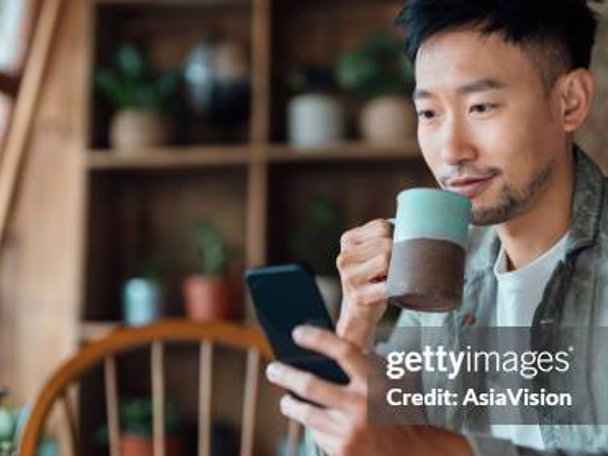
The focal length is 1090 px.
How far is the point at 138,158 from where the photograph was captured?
3577mm

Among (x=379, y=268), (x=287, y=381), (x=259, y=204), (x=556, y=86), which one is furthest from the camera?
(x=259, y=204)

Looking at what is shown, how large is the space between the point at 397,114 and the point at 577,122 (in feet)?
6.04

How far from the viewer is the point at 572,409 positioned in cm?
144

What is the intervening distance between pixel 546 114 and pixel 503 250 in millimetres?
231

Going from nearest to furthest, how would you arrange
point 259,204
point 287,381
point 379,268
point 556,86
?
1. point 287,381
2. point 379,268
3. point 556,86
4. point 259,204

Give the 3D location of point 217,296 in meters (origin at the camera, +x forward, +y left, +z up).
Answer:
(3.52, 0.28, -0.22)

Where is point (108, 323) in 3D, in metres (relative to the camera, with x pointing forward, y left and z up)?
(3.59, 0.64, -0.32)

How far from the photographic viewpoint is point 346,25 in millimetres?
3772

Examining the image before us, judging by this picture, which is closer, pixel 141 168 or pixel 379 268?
pixel 379 268

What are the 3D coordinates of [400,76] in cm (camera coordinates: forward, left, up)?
(353, -31, 48)

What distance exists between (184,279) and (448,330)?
2.24 meters

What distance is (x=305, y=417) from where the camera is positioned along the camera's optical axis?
3.26 ft

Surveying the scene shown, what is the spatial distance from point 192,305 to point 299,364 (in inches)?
98.8

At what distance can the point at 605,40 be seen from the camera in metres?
3.52

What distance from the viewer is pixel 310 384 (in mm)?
970

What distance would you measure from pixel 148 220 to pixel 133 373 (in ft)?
1.77

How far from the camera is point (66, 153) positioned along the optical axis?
385cm

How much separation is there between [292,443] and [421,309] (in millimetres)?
820

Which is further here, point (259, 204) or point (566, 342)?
point (259, 204)

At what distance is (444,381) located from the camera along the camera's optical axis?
1634 mm

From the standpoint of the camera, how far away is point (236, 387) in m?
3.73

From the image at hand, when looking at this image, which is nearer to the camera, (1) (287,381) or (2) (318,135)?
(1) (287,381)
